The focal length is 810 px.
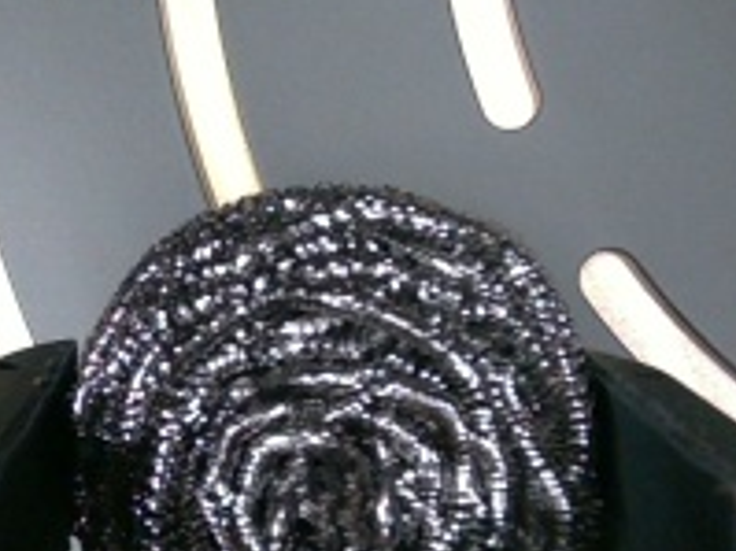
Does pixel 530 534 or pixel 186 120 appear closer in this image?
pixel 530 534

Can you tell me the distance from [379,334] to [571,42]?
0.070 meters

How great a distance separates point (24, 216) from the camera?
11.7 centimetres

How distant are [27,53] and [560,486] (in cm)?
9.7

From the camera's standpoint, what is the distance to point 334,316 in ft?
0.222

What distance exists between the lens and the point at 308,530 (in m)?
0.065

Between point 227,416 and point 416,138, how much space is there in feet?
0.212

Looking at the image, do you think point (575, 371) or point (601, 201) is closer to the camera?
point (575, 371)

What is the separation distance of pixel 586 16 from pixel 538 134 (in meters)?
0.017

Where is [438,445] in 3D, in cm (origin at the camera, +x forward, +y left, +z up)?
(6.7, -0.6, -1.4)

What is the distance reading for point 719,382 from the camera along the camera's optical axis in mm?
121

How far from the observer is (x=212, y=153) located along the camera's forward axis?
0.389 feet

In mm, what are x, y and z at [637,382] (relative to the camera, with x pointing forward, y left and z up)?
(84, -26, -11)

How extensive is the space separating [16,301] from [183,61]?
0.145 feet

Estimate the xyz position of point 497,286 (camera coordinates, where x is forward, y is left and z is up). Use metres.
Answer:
(0.071, -0.011, -0.001)

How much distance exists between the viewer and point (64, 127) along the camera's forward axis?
117 millimetres

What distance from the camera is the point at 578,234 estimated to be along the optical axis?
0.121m

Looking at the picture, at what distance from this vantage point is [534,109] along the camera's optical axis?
4.75 inches

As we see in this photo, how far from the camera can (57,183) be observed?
0.117 meters

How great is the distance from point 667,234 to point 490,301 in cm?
6.0
